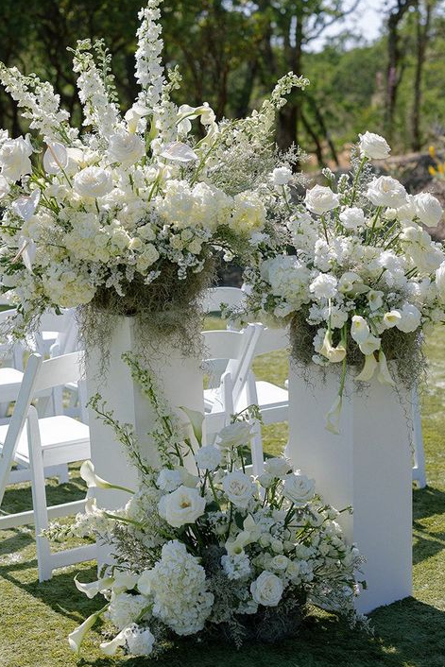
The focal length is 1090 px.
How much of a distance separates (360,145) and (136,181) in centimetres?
83

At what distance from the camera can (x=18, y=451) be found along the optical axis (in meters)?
4.67

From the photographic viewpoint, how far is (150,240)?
371 cm

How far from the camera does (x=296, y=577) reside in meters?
3.65

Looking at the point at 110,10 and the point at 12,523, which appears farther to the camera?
the point at 110,10

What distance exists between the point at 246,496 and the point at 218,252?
3.08 ft

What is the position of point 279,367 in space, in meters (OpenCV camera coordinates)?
(0.45, 0.27, 8.59)

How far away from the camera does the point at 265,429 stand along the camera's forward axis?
670cm

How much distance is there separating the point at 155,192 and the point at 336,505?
130 cm

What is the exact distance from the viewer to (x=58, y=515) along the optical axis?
4650mm

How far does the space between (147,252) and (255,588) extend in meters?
1.16

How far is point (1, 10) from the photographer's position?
42.5 ft

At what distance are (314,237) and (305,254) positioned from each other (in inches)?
2.7

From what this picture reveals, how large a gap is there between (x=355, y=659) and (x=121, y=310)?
56.6 inches

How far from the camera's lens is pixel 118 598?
3610 mm

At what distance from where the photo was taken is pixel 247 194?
3827 mm

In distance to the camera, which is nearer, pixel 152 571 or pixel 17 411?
pixel 152 571

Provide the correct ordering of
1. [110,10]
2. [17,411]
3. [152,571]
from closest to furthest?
[152,571] → [17,411] → [110,10]

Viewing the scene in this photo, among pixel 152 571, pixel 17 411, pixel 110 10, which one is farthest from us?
pixel 110 10

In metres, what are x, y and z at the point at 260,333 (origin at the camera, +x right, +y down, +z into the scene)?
(0.17, 0.00, 4.80)

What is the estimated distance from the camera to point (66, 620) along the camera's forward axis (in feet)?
13.2

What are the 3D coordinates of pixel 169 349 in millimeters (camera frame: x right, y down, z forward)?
(-197, 57, 4067)

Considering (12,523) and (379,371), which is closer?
(379,371)
